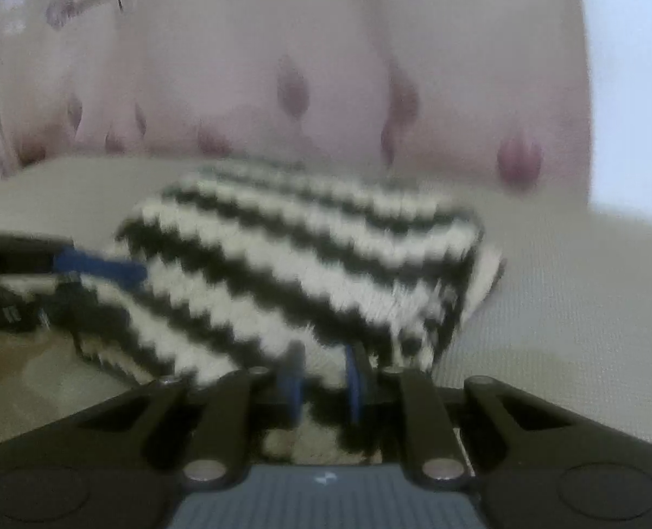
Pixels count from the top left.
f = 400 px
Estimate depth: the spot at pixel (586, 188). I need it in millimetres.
403 mm
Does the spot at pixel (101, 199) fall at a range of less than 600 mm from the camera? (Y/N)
Y
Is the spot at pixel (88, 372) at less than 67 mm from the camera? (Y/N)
N
